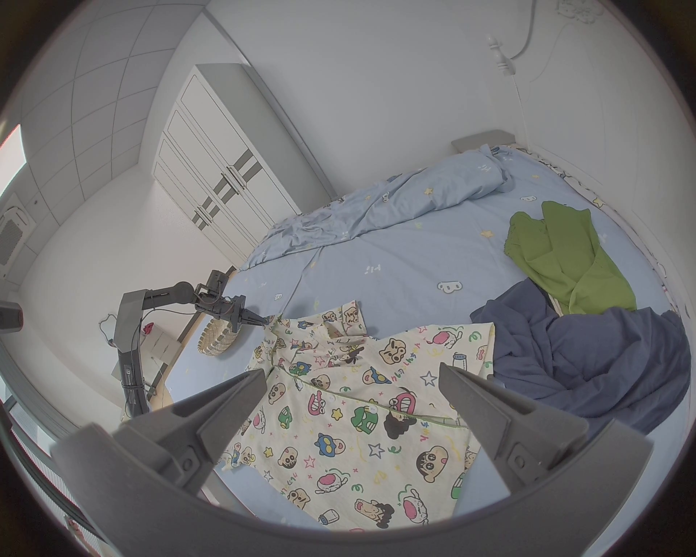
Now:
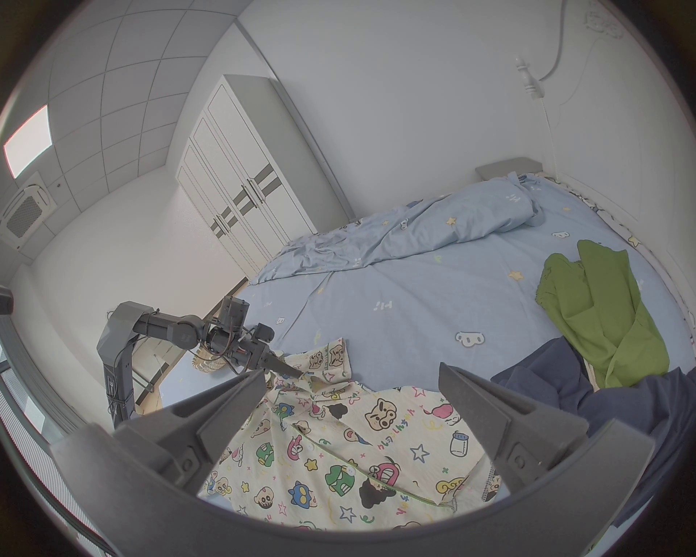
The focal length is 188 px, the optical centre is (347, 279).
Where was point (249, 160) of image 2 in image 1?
[227, 148]
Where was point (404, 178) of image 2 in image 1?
[382, 155]
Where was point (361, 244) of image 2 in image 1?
[346, 219]
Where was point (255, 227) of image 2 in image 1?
[237, 214]
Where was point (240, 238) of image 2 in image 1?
[224, 226]
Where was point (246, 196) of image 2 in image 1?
[226, 184]
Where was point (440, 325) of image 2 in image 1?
[424, 279]
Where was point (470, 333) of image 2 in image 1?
[450, 282]
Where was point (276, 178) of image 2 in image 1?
[256, 163]
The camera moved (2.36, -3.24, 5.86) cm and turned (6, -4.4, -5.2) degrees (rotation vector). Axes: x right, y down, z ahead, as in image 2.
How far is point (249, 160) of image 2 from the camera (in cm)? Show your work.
Match in image 1: (227, 148)
Lens distortion: too large to triangulate
Depth by eye ≈ 121.1 cm
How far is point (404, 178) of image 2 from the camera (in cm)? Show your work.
Match in image 1: (382, 155)
Lens distortion: too large to triangulate
Depth by eye ≈ 137.8 cm
